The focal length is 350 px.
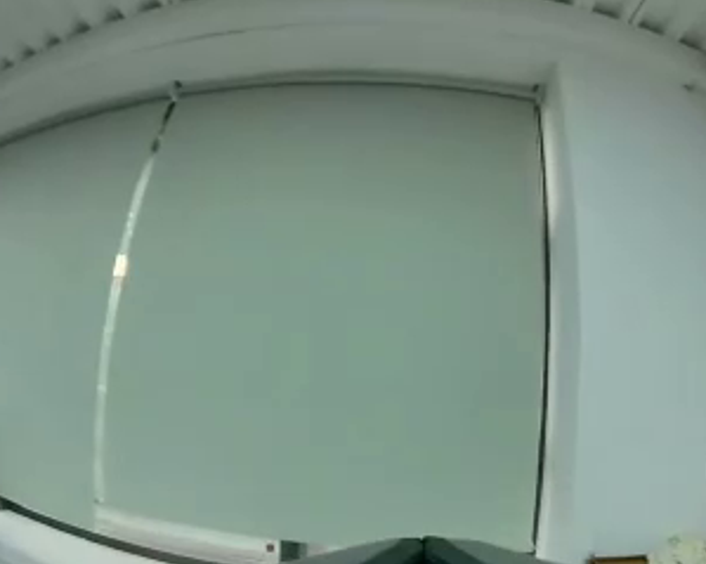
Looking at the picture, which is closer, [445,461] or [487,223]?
[445,461]

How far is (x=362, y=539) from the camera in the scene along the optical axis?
111.9 centimetres

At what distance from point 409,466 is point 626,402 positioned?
2.699 feet

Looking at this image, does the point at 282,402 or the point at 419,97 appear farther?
the point at 419,97

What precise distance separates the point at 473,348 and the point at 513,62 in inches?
55.41

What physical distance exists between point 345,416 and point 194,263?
918mm

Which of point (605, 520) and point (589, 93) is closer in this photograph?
point (605, 520)

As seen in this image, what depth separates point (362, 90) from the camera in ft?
5.722

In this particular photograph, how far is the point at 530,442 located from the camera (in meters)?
1.142

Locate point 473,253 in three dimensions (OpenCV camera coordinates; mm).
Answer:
(479, -125, 1403)

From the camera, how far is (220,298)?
1.486m

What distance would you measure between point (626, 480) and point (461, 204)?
1.257 metres

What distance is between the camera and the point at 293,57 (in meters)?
1.761

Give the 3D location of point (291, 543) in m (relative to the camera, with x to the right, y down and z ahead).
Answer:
(-0.278, 0.980, 1.156)

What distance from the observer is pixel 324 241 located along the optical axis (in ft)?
4.915

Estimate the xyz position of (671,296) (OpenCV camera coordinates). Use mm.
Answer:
(1190, 0, 1036)

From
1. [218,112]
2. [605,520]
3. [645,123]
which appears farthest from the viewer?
[218,112]

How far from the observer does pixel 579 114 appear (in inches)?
52.56

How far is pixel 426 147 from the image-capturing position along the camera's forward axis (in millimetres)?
1590

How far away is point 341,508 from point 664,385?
1295 mm

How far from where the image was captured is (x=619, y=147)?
1.265 meters

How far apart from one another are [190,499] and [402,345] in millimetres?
1062

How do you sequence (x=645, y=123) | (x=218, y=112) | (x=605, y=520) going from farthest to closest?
1. (x=218, y=112)
2. (x=645, y=123)
3. (x=605, y=520)
